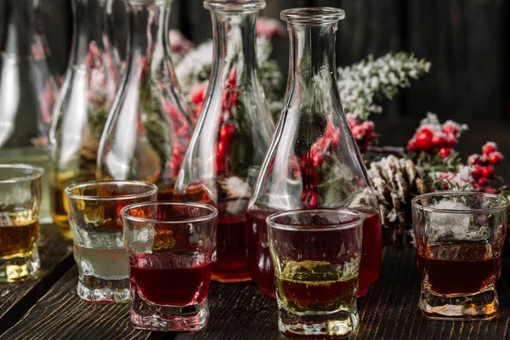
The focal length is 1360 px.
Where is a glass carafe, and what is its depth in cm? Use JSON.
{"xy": [313, 150], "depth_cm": 75.2}
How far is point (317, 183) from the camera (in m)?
0.75
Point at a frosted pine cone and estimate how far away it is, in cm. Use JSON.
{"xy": [395, 193], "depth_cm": 81.9}
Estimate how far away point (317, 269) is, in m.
0.69
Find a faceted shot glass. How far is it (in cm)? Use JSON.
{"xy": [169, 263], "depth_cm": 71.9}
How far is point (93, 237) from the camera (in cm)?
76.9
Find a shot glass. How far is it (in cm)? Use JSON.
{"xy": [459, 252], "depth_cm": 72.5}
